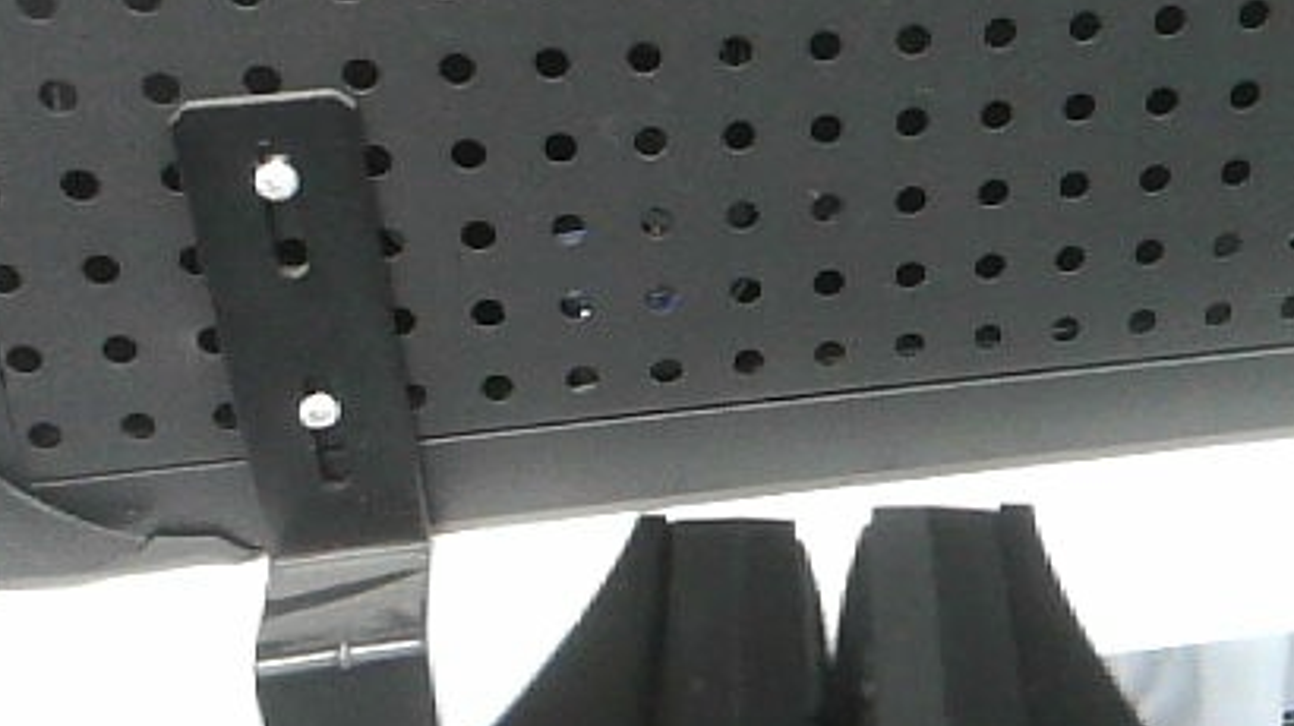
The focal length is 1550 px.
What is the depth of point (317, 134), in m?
0.266
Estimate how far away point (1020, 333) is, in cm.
30.9
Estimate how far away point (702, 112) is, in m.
0.278
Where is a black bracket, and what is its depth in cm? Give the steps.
Pixel: (307, 320)
Edge pixels: (257, 490), (419, 466)
Span in pixels = sqrt((419 - 257)^2 + (490 - 466)^2) = 164 px
Real span: about 3.0 cm
Distance from the camera = focal length * real span / span in pixels = 1550 * 3.0 / 164 = 28.4 cm
